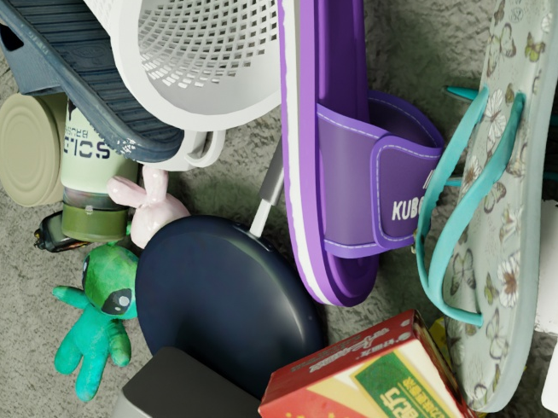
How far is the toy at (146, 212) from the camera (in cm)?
74.4
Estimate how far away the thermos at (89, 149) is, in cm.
77.6
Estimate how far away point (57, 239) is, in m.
0.82
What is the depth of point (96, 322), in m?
0.78
